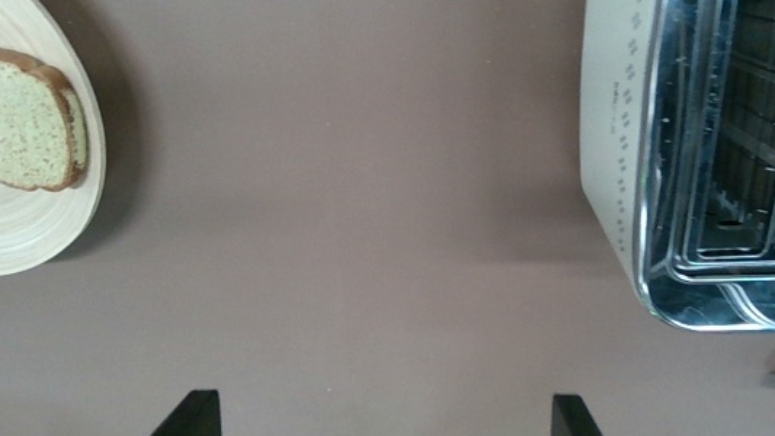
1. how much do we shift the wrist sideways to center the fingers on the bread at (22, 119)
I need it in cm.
left 30.2 centimetres
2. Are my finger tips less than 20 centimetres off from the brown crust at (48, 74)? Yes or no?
no
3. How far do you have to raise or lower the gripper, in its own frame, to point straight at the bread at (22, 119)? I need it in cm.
up 9.1 centimetres
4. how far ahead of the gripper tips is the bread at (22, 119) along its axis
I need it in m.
approx. 0.285 metres
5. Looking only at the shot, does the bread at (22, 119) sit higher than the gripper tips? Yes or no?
yes
